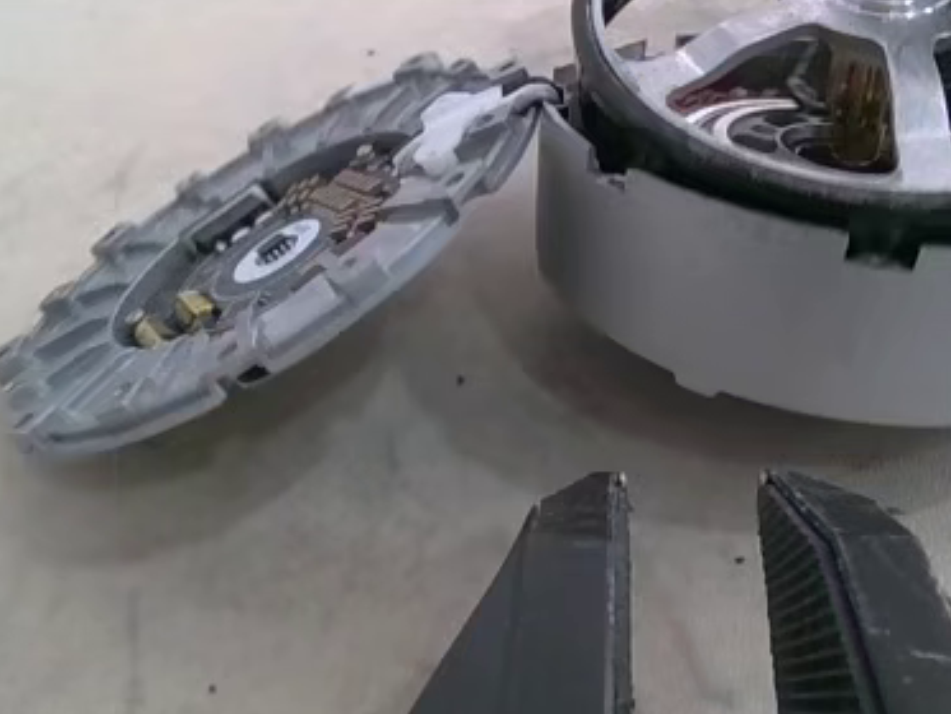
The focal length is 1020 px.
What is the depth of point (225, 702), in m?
0.12
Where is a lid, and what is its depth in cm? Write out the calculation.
Pixel: (200, 299)
Edges: (12, 426), (528, 79)
Size in the image = sqrt((528 - 12)^2 + (426 - 79)^2) = 622 px
True size ≈ 8.4 cm
Depth = focal length * true size / size in the image = 1020 * 8.4 / 622 = 13.8 cm
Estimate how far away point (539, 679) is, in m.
0.07
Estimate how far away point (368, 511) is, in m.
0.14
